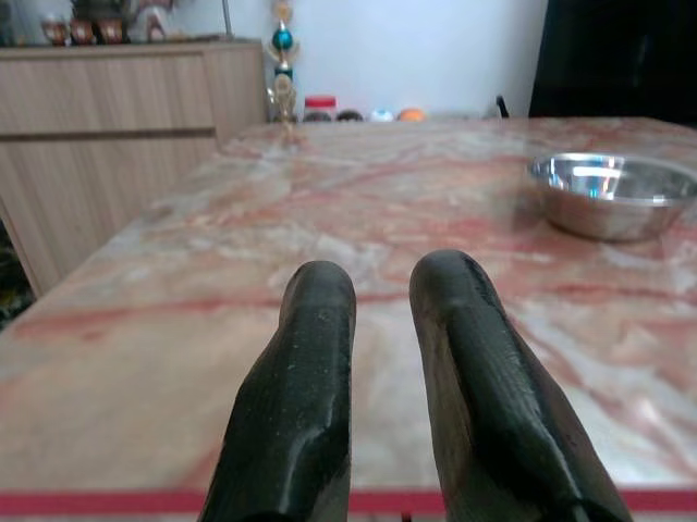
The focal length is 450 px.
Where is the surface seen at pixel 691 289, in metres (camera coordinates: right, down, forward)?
(0.244, 0.022, 0.311)

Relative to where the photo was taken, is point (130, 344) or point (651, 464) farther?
point (130, 344)

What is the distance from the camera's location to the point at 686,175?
1.256ft

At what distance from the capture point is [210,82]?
3.029ft

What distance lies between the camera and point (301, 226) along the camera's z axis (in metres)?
0.43

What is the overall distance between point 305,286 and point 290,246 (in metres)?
0.30

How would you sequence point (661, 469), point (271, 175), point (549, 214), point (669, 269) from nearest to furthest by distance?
1. point (661, 469)
2. point (669, 269)
3. point (549, 214)
4. point (271, 175)

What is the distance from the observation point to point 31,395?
0.24 meters

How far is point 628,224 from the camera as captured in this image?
357 millimetres

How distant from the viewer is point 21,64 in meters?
0.90

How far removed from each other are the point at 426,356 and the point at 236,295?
0.25 metres

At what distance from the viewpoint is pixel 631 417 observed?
0.21 m

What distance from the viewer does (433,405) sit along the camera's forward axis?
81mm

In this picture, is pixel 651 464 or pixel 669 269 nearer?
pixel 651 464

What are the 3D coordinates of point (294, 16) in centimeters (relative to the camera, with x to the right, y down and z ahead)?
(-18.0, -76.0, 135.5)

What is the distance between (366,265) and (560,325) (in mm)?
149

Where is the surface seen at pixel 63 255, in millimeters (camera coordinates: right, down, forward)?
(-748, -12, 1121)

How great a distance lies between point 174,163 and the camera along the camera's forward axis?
100.6 centimetres

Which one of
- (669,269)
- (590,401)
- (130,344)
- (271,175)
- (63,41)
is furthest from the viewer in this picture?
(63,41)

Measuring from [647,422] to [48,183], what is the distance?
121.6 cm

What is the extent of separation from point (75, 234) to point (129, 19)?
1.884 ft

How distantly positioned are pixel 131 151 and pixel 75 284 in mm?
756

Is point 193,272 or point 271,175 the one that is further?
point 271,175
